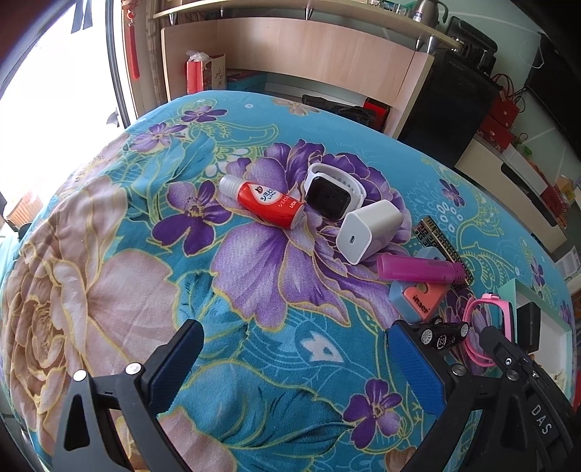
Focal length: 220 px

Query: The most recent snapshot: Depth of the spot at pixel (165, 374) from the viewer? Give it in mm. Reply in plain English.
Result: The z-distance from the camera to the spot at pixel (165, 374) is 68 millimeters.
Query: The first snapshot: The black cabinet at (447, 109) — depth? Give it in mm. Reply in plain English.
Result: The camera is separated from the black cabinet at (447, 109) by 721 millimeters.
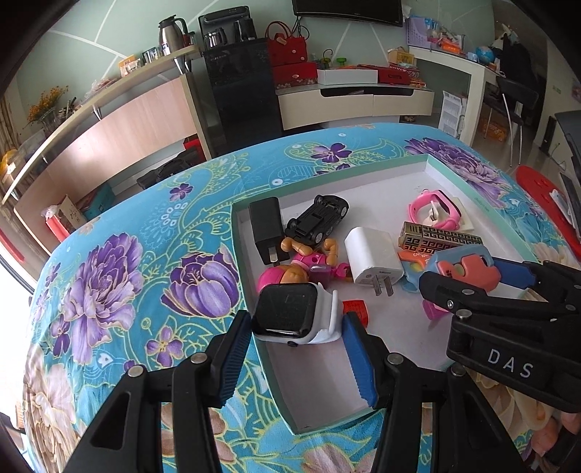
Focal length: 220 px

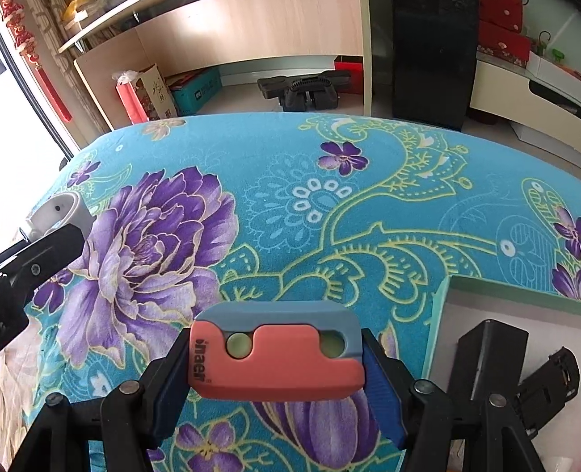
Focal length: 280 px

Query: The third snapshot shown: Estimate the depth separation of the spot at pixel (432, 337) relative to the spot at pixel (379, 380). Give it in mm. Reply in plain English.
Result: Seen from the camera, the spot at pixel (432, 337) lies further off than the spot at pixel (379, 380) by about 40 millimeters.
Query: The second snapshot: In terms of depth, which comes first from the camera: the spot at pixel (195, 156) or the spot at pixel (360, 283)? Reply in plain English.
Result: From the camera's viewpoint, the closer of the spot at pixel (195, 156) and the spot at pixel (360, 283) is the spot at pixel (360, 283).
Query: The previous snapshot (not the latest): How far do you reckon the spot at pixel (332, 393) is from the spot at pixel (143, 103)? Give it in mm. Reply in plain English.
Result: The spot at pixel (332, 393) and the spot at pixel (143, 103) are 1487 millimeters apart.
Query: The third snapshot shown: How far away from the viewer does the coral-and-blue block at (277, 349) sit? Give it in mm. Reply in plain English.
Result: The coral-and-blue block at (277, 349) lies at roughly 96 millimeters from the camera.
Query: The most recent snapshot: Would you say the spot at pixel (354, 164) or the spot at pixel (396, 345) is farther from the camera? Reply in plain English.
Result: From the camera's viewpoint, the farther of the spot at pixel (354, 164) and the spot at pixel (396, 345) is the spot at pixel (354, 164).
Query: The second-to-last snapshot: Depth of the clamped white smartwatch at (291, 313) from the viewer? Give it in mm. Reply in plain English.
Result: The z-distance from the camera to the clamped white smartwatch at (291, 313) is 111 millimeters.
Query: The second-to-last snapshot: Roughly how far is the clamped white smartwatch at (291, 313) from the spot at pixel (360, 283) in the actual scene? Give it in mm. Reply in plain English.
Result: A straight line from the clamped white smartwatch at (291, 313) to the spot at pixel (360, 283) would be 89 millimeters long.
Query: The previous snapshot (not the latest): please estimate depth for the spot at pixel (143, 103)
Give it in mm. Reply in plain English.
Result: Along the camera's viewing axis, the spot at pixel (143, 103) is 825 millimeters out.
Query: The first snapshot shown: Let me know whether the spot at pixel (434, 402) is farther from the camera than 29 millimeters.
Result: Yes
